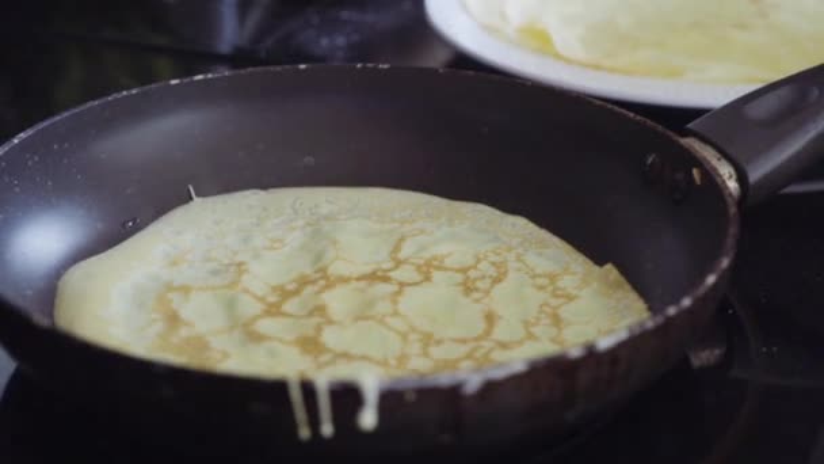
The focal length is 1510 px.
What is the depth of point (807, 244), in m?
0.58
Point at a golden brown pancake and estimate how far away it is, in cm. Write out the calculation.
Location: (340, 285)
Edge pixels: (60, 285), (641, 301)
Size in the image = sqrt((641 - 60)**2 + (301 - 285)**2) = 581 px
Physical size ~ 20.5 cm
Depth = focal length * physical size / size in the image = 1510 * 20.5 / 581 = 53.3 cm
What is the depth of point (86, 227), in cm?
56.9
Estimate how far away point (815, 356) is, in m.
0.52
